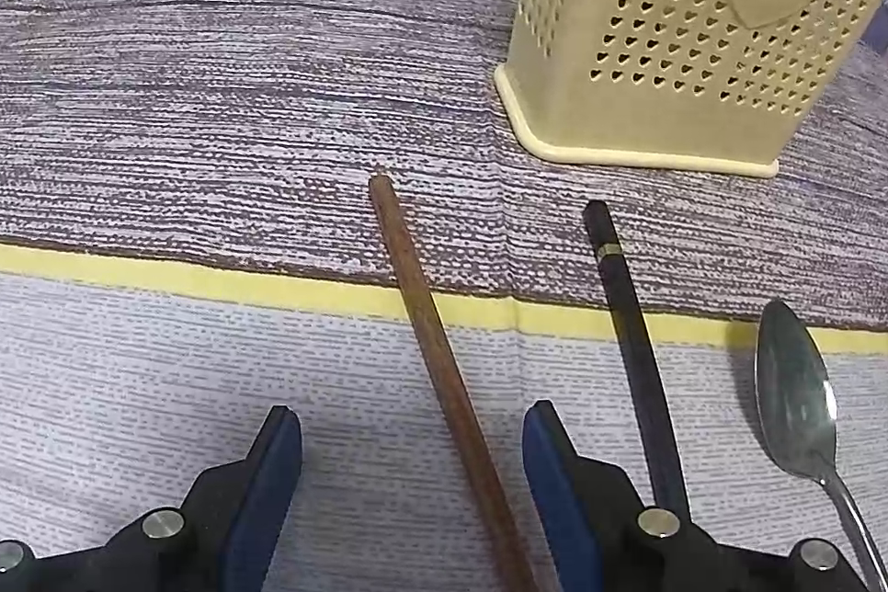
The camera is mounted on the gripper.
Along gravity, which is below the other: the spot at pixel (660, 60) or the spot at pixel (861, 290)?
the spot at pixel (861, 290)

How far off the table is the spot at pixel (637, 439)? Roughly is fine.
0 in

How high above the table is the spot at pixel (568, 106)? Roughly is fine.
1 in

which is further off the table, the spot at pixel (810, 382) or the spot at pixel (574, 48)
the spot at pixel (574, 48)

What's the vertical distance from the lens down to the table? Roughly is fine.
5 in

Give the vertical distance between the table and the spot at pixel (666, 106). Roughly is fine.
1 in

